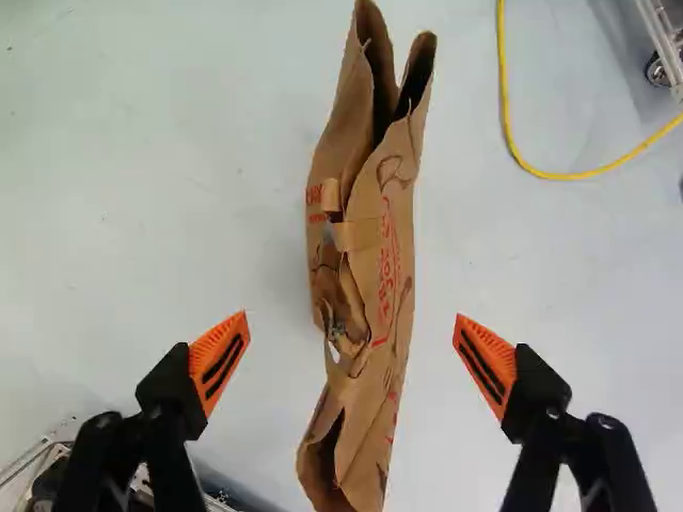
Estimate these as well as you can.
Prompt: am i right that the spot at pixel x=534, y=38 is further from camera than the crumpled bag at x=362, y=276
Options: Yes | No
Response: Yes

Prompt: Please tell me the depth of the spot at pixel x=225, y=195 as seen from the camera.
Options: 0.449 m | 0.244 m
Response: 0.449 m

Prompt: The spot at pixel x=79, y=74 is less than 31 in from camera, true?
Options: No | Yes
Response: Yes

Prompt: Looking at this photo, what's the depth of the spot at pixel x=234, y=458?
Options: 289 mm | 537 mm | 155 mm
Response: 537 mm

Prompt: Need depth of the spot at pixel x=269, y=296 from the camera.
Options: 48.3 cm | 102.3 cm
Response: 48.3 cm

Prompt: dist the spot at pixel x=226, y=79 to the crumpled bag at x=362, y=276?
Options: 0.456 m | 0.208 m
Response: 0.456 m

